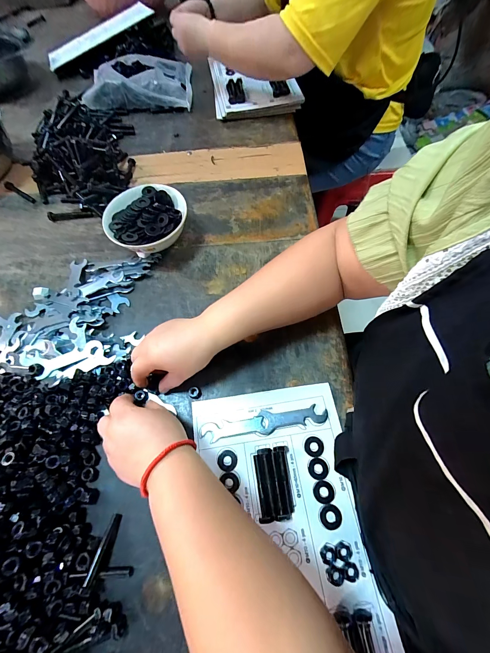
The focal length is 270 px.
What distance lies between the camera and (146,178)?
582 millimetres

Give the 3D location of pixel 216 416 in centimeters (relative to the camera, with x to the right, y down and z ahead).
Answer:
(-3.8, 12.2, 36.6)

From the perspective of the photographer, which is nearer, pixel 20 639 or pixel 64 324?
pixel 20 639

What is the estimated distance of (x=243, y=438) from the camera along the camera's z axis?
1.156 feet

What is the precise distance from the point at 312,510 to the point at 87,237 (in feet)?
1.889

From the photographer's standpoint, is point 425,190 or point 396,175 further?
point 396,175

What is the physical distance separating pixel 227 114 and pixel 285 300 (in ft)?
1.944

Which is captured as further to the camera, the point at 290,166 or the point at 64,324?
the point at 290,166

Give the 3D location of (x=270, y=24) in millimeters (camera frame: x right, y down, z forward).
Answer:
(48, -562, 499)

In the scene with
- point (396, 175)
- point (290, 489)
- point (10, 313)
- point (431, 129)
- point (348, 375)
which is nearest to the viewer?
point (396, 175)

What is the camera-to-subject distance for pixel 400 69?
62.9 centimetres

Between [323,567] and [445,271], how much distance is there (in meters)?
0.321

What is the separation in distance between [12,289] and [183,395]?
0.368 metres

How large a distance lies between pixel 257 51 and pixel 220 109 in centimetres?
16.8

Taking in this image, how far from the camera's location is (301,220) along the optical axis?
504 millimetres

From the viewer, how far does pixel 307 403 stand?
0.365 m

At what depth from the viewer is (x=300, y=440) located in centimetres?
34.7

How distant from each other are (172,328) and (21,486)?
241 mm

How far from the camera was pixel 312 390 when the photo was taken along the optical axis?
14.66 inches

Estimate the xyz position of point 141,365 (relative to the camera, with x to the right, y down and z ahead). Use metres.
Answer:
(-0.127, 0.048, 0.332)

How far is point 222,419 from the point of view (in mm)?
364

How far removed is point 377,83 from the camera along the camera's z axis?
2.074 ft

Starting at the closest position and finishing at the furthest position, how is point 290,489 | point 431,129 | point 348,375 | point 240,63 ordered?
1. point 290,489
2. point 348,375
3. point 240,63
4. point 431,129
